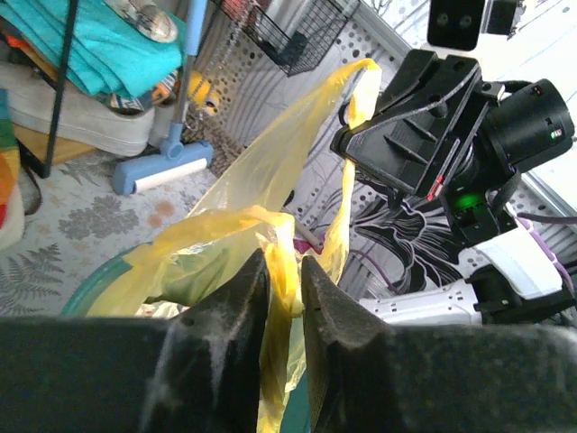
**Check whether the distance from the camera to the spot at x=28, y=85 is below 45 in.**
Yes.

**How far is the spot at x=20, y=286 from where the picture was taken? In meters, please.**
0.500 m, roughly.

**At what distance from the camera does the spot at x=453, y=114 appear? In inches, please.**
About 9.3 in from the camera.

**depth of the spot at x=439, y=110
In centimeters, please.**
23.3 cm or so.

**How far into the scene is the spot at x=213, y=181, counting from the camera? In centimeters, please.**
Around 84.2 cm.

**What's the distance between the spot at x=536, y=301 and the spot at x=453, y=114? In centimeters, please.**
Roughly 40.5 cm.

